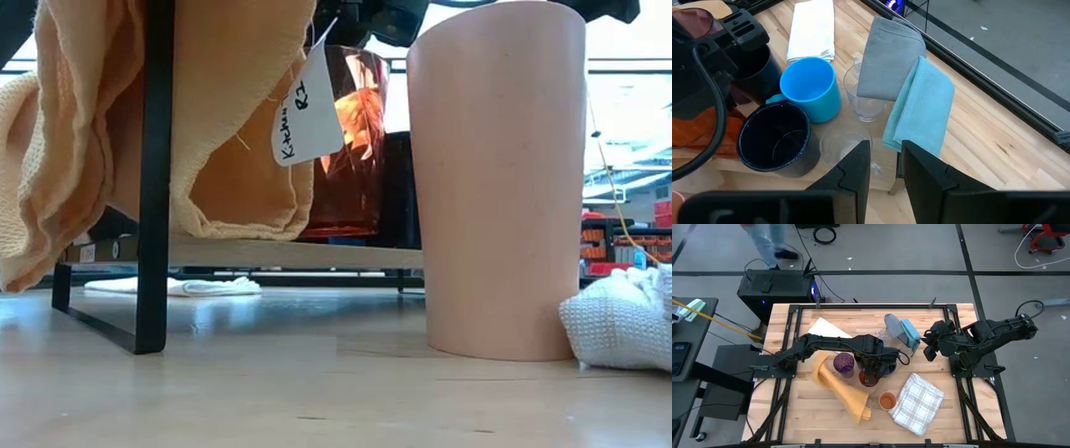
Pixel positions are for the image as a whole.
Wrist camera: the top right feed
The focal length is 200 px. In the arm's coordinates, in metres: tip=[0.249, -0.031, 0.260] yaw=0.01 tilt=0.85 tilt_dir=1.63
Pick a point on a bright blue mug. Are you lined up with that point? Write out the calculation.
Bright blue mug: at (810, 87)
Going straight down, the gripper lands at: (883, 197)
Error right in the image ≈ -0.130 m
Error up in the image ≈ 0.182 m
Image right, in the arm's axes = (cos(yaw), sin(yaw)) = (cos(0.01), sin(0.01)) = (1.000, 0.010)
Image up, in the arm's axes = (-sin(yaw), cos(yaw)) = (-0.010, 1.000)
Move = error right × image right + error up × image up = -0.130 × (1.000, 0.010) + 0.182 × (-0.010, 1.000) = (-0.132, 0.181) m
New position = tip + move = (0.249, -0.031) + (-0.132, 0.181) = (0.117, 0.150) m
Length of the move = √((-0.132)² + 0.181²) = 0.224 m
Lined up (within 0.02 m)? 0.224 ≥ 0.02, so no
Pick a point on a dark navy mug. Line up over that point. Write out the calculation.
Dark navy mug: at (774, 138)
Going straight down, the gripper lands at: (883, 197)
Error right in the image ≈ -0.189 m
Error up in the image ≈ 0.092 m
Image right, in the arm's axes = (cos(yaw), sin(yaw)) = (cos(0.01), sin(0.01)) = (1.000, 0.010)
Image up, in the arm's axes = (-sin(yaw), cos(yaw)) = (-0.010, 1.000)
Move = error right × image right + error up × image up = -0.189 × (1.000, 0.010) + 0.092 × (-0.010, 1.000) = (-0.190, 0.090) m
New position = tip + move = (0.249, -0.031) + (-0.190, 0.090) = (0.059, 0.059) m
Length of the move = √((-0.190)² + 0.090²) = 0.210 m
Lined up already (within 0.02 m)? 0.210 ≥ 0.02, so no
